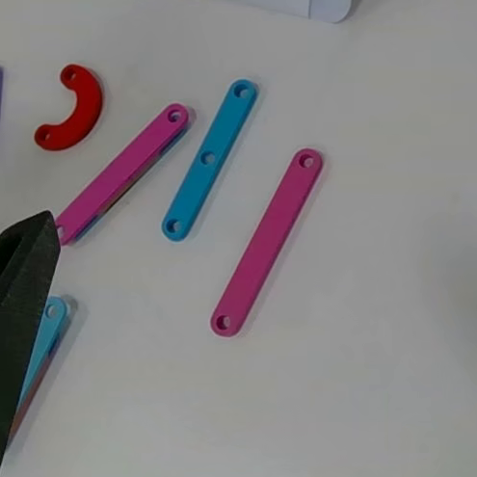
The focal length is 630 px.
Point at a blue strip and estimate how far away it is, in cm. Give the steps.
Location: (243, 92)
Opposite edges: (169, 239), (249, 81)
Span in the image = √((249 − 169)² + (239 − 81)²) = 177 px
True span ≈ 12.0 cm
Depth = focal length × true span ÷ span in the image = 630 × 12.0 ÷ 177 = 42.7 cm
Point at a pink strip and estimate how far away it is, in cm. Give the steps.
Location: (299, 180)
Opposite edges: (220, 334), (313, 151)
Span in the image = √((313 − 220)² + (334 − 151)²) = 205 px
True span ≈ 13.0 cm
Depth = focal length × true span ÷ span in the image = 630 × 13.0 ÷ 205 = 40.0 cm
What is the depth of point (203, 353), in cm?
39.1
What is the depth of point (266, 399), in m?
0.371
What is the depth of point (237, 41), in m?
0.443
